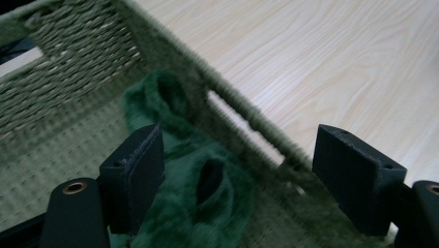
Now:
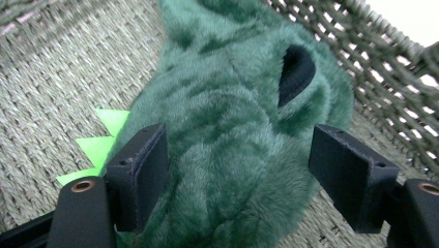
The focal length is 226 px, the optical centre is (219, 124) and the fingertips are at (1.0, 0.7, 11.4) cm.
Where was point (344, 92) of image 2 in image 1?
[246, 188]
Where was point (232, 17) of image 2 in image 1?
[175, 134]
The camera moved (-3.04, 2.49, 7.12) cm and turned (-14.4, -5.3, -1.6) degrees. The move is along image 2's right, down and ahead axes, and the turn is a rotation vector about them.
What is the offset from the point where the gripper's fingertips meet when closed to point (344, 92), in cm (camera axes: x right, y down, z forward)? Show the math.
In image 1: (246, 188)
Lens distortion: small
Corrected for the turn = (246, 188) rotated by (14.4, 5.3, 1.6) degrees = (265, 131)
Parallax in x = 265 - 344 = -79 px
Pixels from centre = 265 - 219 = 46 px
Depth = (focal length * move right - pixels from centre * move ahead) / parallax = (226 * (-3.04) - 46 * 7.12) / (-79) = (-687.04 - 327.52) / (-79) = -1014.56 / (-79) = 12.8 cm
Right of the camera = (x - centre x) * depth / focal length = (344 - 219) * 12.8 / 226 = 7.1 cm
Down from the camera = (y - centre y) * depth / focal length = (92 - 124) * 12.8 / 226 = -1.8 cm
From the fingertips = (right, down, depth) - fingertips = (7.1, -1.8, 12.8) - (1.0, 0.7, 11.4) = (6.1, -2.5, 1.4) cm
Would the fingertips close on that exact spot? no
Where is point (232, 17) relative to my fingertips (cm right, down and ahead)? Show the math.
In image 1: (175, 134)
Lens distortion: small
Corrected for the turn = (175, 134) rotated by (14.4, 5.3, 1.6) degrees = (196, 76)
Parallax in y = 76 - 17 = 59 px
Pixels from centre = 76 - 124 = -48 px
Depth = (focal length * move down - pixels from centre * move ahead) / parallax = (226 * 2.49 - (-48) * 7.12) / 59 = (562.74 - (-341.76)) / 59 = 904.5 / 59 = 15.3 cm
Right of the camera = (x - centre x) * depth / focal length = (232 - 219) * 15.3 / 226 = 0.9 cm
Down from the camera = (y - centre y) * depth / focal length = (17 - 124) * 15.3 / 226 = -7.2 cm
From the fingertips = (right, down, depth) - fingertips = (0.9, -7.2, 15.3) - (1.0, 0.7, 11.4) = (-0.1, -7.9, 3.9) cm
Would the fingertips close on that exact spot? no
